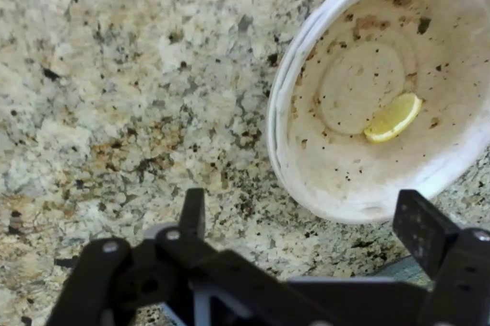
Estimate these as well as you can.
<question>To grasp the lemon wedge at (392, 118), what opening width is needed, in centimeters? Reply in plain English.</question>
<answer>The breadth of the lemon wedge at (392, 118) is about 2.7 cm.</answer>
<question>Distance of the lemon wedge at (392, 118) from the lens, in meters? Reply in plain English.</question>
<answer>The camera sees the lemon wedge at (392, 118) at a depth of 0.323 m.</answer>
